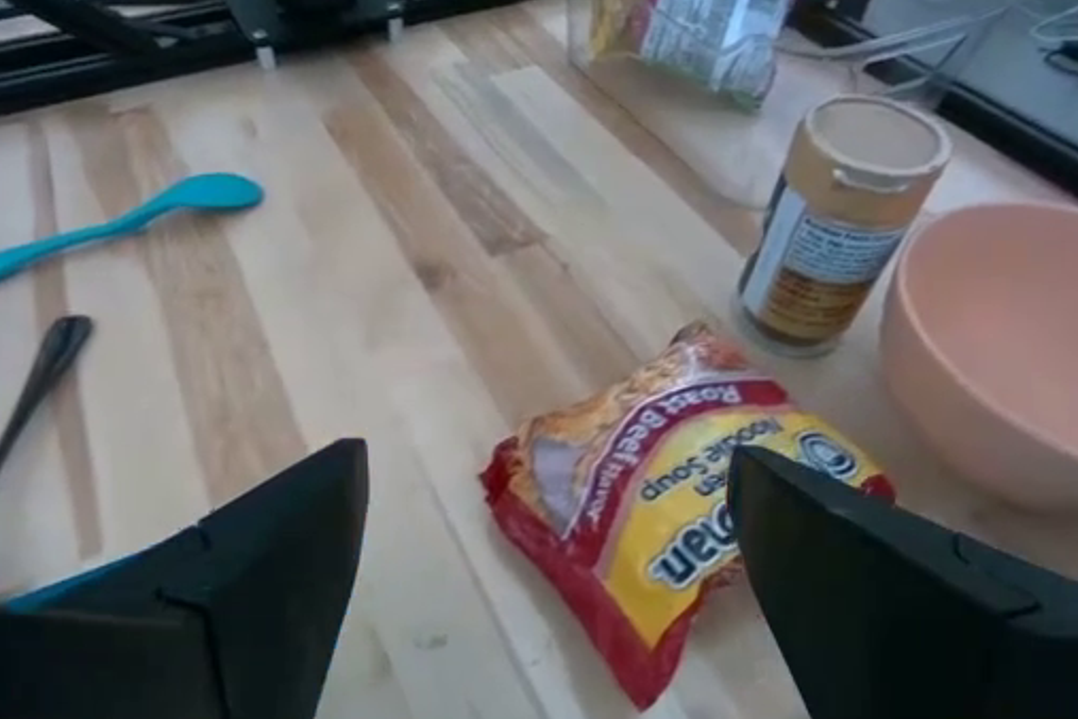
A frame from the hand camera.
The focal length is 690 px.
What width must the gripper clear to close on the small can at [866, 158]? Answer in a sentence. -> The width across the small can at [866, 158] works out to 6 centimetres.
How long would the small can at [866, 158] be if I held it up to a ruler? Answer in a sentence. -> At its longest, the small can at [866, 158] measures roughly 12 centimetres.
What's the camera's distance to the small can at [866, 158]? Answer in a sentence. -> The depth of the small can at [866, 158] is 28 centimetres.
